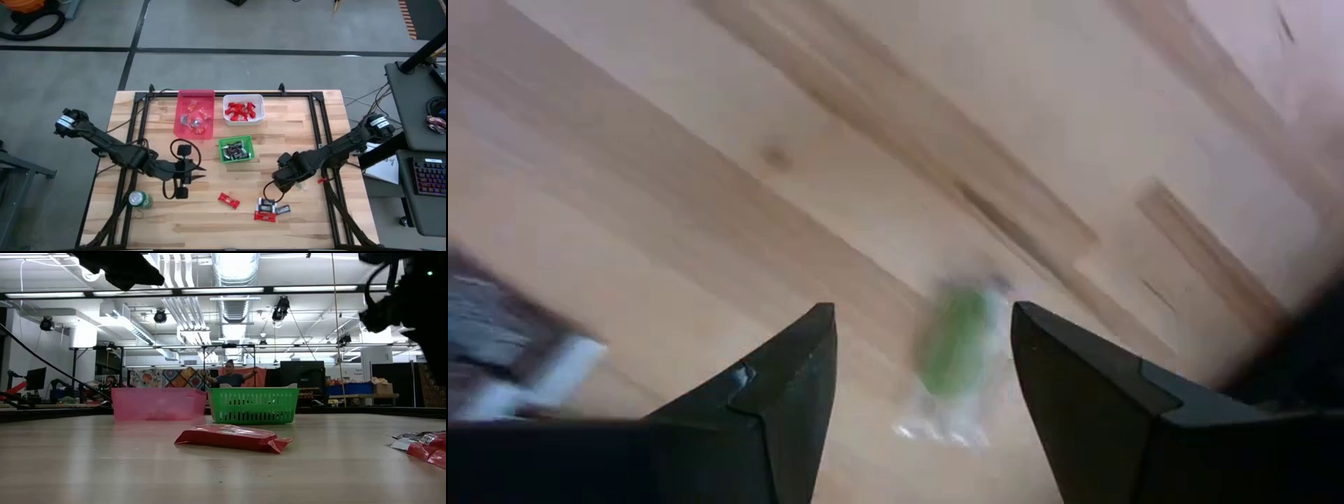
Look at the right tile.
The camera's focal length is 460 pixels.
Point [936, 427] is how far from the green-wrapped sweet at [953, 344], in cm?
Straight line: 4.1 centimetres.

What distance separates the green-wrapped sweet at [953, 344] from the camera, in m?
It's 0.181 metres away.

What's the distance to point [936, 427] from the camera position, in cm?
19.3 centimetres or so.

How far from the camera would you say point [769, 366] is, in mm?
Looks like 72 millimetres.

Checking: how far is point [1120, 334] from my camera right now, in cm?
Estimated at 18.7 centimetres.

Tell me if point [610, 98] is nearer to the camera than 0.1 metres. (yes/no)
No.

